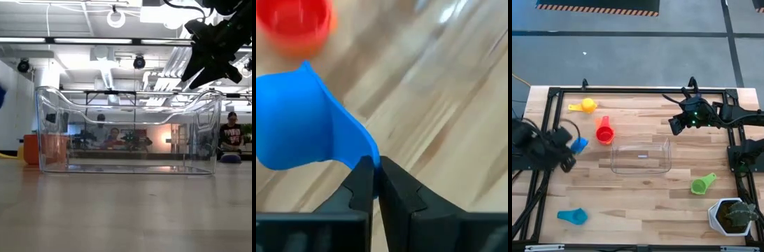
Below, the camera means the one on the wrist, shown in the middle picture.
Q: What's the range from the camera to the bowl near [288, 126], in millimeters? Number only.
A: 114
Q: From the camera's point of view, is point [448, 122] or point [337, 232] farther away?
A: point [448, 122]
Q: Please report the distance between the lens and point [417, 54]. Answer in millimeters. Number only.
A: 358
Q: From where this photo was taken, how far away is point [319, 17], in millimeters? Number only.
A: 277
Q: Camera distance of point [269, 18], in millimeters? Number only.
A: 261
Q: please estimate depth for point [331, 139]
Answer in millimeters. Number only.
A: 129
Q: What distance is point [370, 86] from the camera at, in millimeters? Number only.
A: 325
